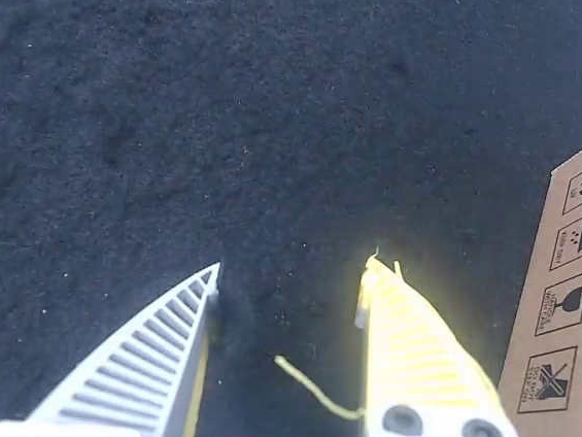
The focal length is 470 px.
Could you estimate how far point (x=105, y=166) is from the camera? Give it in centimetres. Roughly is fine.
18 centimetres

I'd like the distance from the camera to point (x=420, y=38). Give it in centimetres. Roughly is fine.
26 centimetres

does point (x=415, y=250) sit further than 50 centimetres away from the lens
No

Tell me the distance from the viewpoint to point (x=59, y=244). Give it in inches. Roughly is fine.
6 inches

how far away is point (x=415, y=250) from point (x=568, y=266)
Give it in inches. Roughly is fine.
2 inches

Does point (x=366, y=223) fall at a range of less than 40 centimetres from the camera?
Yes

